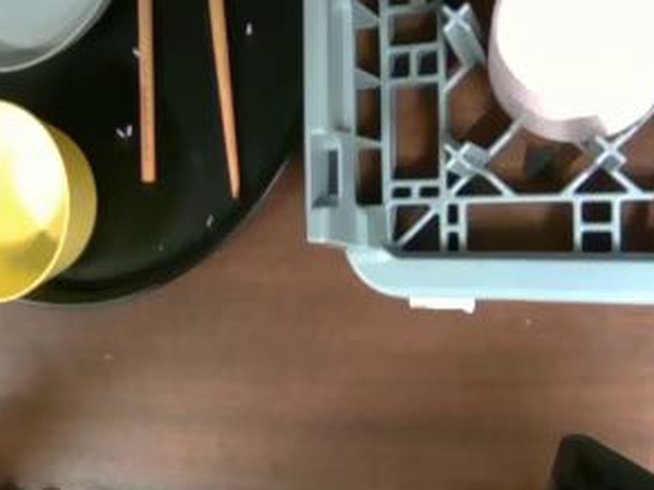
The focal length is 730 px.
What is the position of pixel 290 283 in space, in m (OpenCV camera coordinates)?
(-0.022, 0.021, 0.411)

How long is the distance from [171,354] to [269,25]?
202 mm

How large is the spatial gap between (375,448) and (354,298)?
0.081 metres

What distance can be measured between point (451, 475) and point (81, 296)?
237 mm

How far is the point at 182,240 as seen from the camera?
425 millimetres

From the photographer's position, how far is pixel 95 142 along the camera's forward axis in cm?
43.9

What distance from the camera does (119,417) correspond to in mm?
449

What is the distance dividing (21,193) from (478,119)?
29.0 cm

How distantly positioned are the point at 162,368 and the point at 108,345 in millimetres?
40

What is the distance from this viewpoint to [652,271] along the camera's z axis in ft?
1.081

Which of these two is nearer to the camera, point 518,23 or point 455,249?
point 518,23

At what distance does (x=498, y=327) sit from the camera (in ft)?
1.246

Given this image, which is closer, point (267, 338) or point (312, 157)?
point (312, 157)

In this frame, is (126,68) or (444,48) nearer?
(444,48)

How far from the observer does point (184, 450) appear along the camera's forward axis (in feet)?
1.431

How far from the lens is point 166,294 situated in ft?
1.424

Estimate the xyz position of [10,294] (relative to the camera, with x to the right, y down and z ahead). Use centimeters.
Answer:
(-18.9, 3.0, 41.6)

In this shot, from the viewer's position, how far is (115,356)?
0.447m

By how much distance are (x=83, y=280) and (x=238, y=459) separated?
0.145m

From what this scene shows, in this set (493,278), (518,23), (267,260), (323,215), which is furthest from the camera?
(267,260)

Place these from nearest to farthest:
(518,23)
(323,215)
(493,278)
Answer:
(518,23), (323,215), (493,278)

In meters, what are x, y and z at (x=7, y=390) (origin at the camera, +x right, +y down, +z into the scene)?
(-0.216, 0.099, 0.474)

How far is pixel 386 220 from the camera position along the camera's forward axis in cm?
36.8
